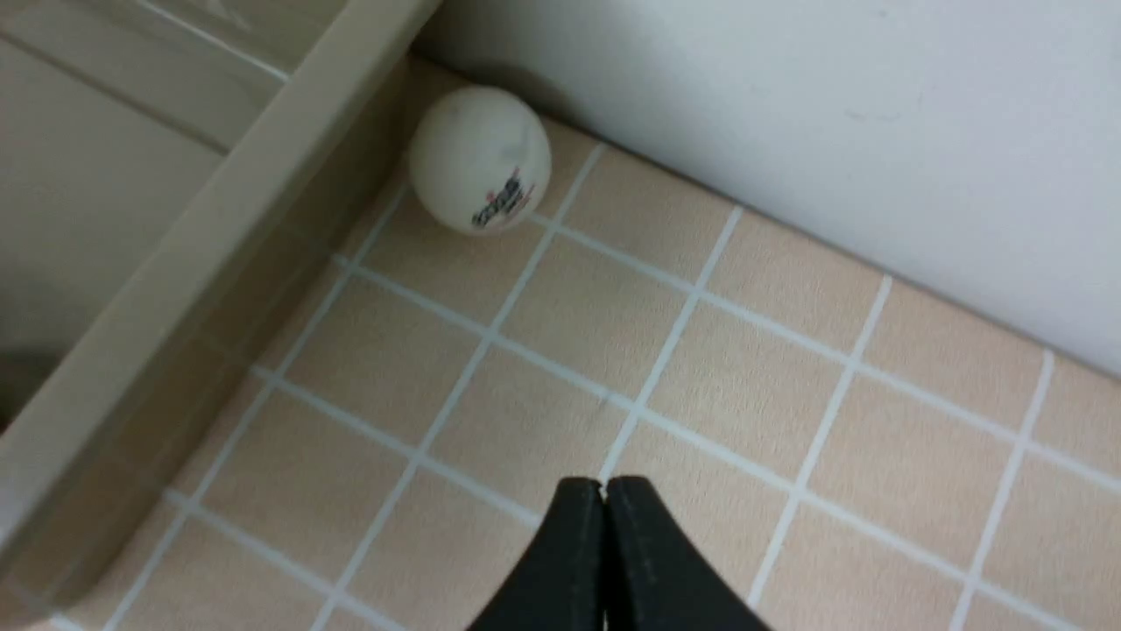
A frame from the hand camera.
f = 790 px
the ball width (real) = 3.8cm.
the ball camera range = 20.8cm.
